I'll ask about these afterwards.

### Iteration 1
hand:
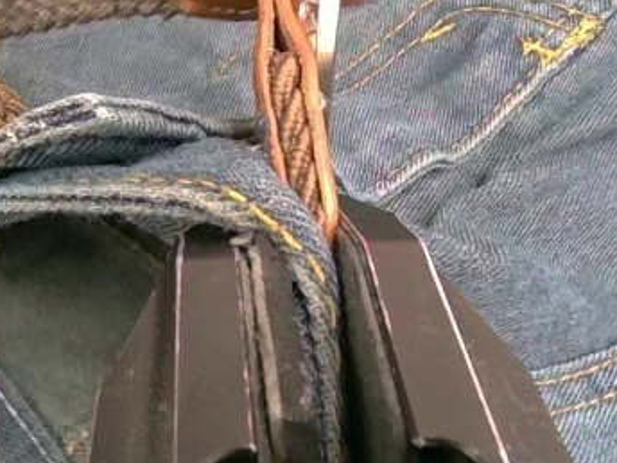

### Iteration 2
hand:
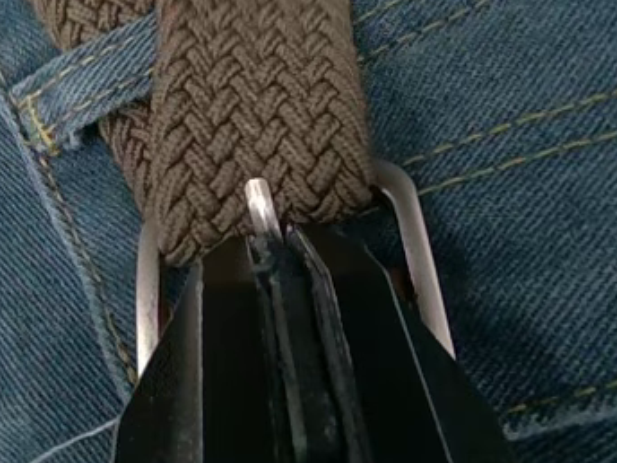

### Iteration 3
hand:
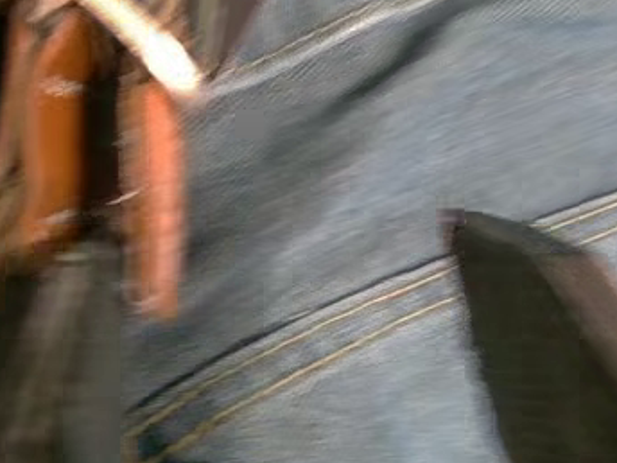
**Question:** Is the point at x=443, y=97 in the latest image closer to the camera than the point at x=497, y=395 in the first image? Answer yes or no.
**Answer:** no

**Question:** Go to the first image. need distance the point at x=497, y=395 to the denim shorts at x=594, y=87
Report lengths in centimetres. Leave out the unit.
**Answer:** 13.1

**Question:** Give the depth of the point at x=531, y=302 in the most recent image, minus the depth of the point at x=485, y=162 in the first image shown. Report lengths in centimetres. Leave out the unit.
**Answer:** -9.0

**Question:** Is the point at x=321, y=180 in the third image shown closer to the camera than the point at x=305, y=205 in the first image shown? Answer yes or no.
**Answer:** no

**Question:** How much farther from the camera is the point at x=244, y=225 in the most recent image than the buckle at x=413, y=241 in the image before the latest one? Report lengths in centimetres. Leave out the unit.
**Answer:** 3.7

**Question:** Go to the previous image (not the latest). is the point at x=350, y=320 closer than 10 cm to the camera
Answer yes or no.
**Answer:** yes

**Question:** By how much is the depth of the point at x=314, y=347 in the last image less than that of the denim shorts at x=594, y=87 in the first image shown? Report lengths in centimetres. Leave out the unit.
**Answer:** 4.2

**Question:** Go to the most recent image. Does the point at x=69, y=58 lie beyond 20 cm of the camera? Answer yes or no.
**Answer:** no

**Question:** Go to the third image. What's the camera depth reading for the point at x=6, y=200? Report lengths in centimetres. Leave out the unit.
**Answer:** 8.4

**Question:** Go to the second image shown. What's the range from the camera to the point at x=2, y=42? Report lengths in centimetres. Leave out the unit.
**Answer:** 12.3

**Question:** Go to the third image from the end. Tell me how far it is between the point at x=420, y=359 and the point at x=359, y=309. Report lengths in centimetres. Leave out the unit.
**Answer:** 0.8

